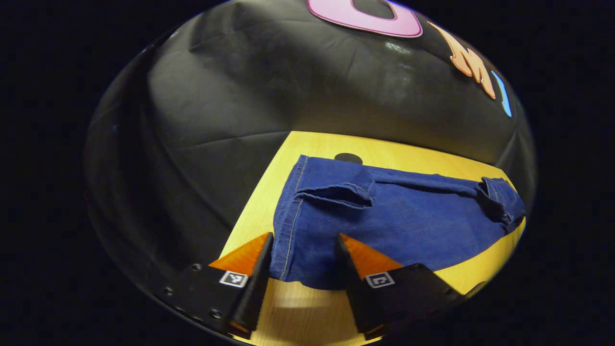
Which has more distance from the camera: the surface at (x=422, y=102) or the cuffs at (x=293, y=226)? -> the surface at (x=422, y=102)
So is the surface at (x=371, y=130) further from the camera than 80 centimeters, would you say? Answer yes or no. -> no
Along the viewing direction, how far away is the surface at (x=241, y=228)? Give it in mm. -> roughly 160 millimeters
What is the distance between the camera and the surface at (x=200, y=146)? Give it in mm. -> roughly 330 millimeters
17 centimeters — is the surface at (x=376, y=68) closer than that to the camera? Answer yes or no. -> no
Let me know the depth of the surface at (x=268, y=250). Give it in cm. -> roughly 11.1 centimeters
